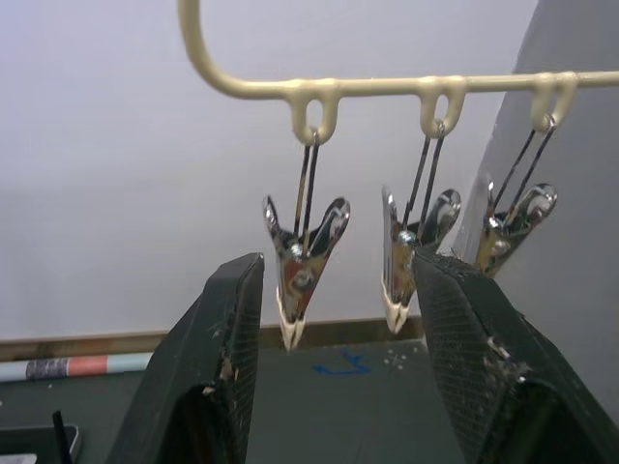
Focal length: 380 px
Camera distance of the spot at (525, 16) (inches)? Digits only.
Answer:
30.6
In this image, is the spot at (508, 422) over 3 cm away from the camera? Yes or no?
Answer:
yes
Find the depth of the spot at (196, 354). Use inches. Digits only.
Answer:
2.5
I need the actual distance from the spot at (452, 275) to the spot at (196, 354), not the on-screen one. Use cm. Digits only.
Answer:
5.3
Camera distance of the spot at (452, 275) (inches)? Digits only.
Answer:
3.1
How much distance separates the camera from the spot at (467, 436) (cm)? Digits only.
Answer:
7.2
